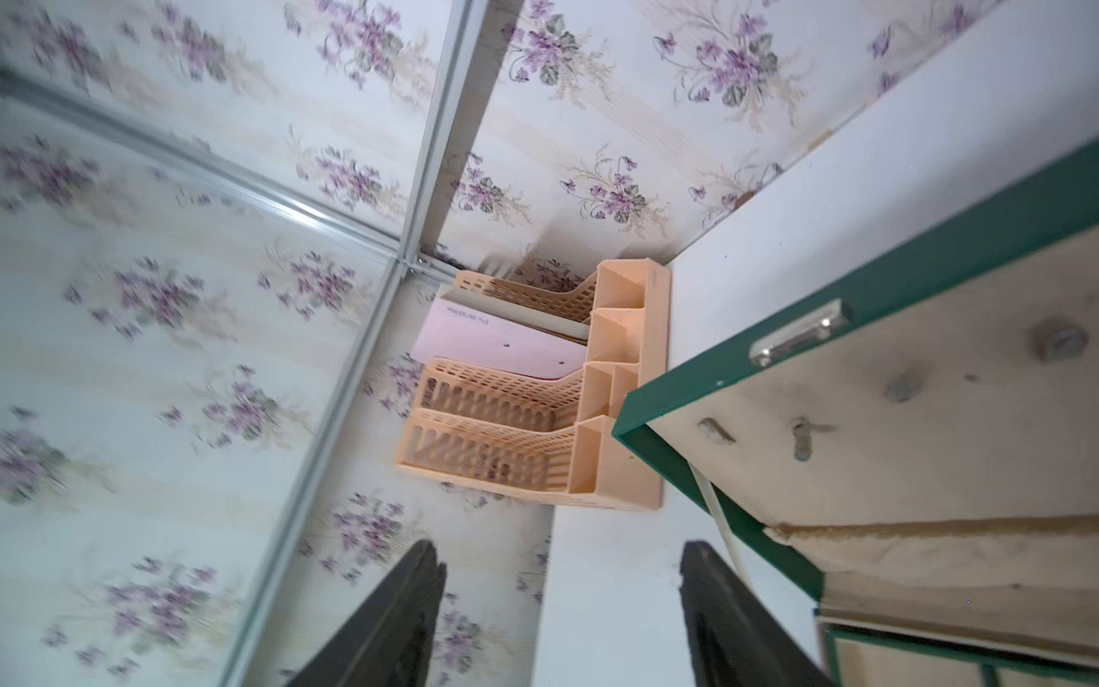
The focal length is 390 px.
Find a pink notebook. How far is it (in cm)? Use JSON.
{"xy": [463, 335], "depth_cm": 52.4}
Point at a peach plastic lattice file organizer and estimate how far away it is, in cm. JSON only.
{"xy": [513, 435], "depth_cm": 64.3}
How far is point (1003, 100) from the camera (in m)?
0.28
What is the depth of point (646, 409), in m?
0.20
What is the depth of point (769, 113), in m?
0.43
